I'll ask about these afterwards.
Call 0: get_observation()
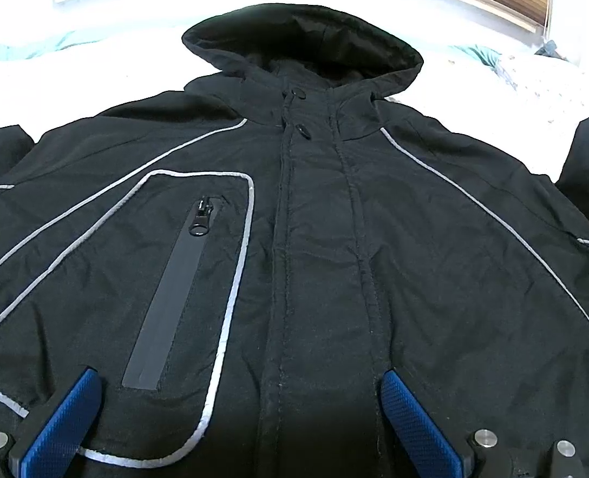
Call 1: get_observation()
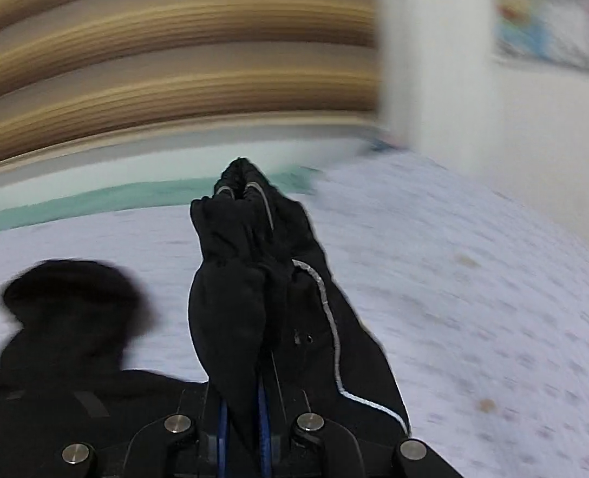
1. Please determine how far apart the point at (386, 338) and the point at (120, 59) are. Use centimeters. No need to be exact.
78 centimetres
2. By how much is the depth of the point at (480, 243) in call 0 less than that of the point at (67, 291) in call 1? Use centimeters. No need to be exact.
26 centimetres
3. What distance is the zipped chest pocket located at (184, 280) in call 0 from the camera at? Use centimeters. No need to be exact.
14 centimetres
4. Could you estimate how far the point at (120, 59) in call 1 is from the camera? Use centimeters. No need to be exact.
62 centimetres
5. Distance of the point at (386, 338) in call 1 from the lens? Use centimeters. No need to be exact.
44 centimetres
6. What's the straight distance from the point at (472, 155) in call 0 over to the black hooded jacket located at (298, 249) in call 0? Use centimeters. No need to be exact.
20 centimetres
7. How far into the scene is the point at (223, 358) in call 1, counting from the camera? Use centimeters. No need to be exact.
9 centimetres
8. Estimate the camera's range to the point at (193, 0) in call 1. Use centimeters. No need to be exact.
59 centimetres
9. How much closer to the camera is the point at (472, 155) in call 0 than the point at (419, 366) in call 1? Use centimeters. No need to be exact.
13 centimetres
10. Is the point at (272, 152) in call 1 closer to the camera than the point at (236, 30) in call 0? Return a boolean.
False
